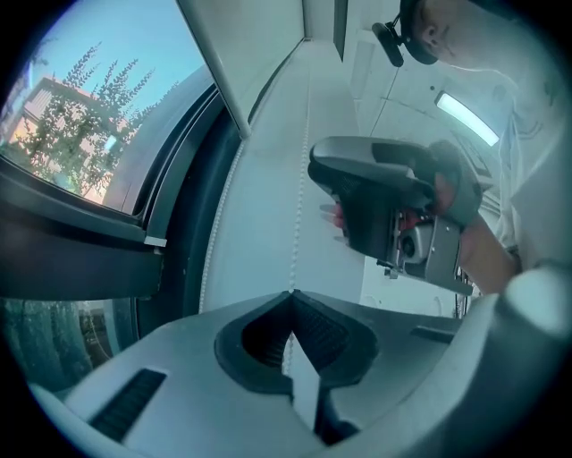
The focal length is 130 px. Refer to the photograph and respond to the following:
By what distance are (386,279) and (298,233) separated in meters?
1.818

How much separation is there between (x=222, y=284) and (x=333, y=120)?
35.2 cm

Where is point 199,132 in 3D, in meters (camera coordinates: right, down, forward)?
(-0.141, -0.153, 0.168)

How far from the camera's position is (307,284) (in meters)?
0.163

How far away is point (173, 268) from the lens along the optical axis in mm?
152

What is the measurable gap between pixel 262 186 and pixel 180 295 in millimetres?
199

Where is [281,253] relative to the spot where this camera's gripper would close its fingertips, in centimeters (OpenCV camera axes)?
(-1.5, -1.9, 6.7)

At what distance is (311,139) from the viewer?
213 mm

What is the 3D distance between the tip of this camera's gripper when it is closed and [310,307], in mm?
29

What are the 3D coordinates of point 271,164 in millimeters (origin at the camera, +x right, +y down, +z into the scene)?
(-26, -105, 209)

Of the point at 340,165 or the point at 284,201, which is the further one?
the point at 284,201

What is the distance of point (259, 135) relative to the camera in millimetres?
230

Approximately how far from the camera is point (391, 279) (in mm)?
1376

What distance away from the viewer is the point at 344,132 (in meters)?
0.208

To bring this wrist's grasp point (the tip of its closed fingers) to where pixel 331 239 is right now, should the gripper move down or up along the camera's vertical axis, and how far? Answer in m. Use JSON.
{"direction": "up", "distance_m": 0.039}

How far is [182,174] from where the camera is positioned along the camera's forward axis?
0.160 meters

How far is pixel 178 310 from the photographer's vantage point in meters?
0.140

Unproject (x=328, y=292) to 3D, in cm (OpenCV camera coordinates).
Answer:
(5.3, 8.2, 15.9)

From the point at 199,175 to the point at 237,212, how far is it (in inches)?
3.31

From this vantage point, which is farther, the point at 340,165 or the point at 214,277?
the point at 214,277

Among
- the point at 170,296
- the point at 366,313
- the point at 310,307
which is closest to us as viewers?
the point at 366,313

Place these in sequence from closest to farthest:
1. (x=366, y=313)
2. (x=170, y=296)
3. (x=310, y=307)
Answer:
(x=366, y=313) < (x=310, y=307) < (x=170, y=296)

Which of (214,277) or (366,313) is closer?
(366,313)

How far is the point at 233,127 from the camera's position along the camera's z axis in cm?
20.1

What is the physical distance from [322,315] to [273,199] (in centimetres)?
16.1

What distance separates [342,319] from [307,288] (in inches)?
4.15

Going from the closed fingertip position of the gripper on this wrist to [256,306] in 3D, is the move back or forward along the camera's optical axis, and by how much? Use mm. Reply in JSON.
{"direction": "back", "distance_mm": 29}
